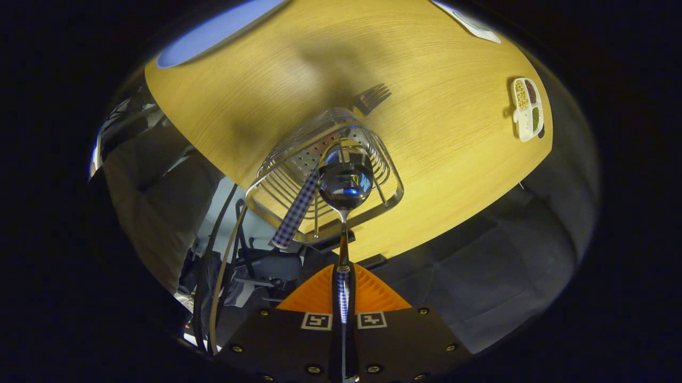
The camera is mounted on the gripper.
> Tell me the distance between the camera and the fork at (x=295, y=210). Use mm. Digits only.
135
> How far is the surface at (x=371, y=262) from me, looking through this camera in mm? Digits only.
365
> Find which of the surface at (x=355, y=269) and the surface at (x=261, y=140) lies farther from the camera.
surface at (x=261, y=140)
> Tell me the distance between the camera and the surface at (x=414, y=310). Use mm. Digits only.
63
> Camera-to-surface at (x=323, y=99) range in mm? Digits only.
157
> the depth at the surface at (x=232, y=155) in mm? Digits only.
186
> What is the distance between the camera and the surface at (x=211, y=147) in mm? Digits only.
170
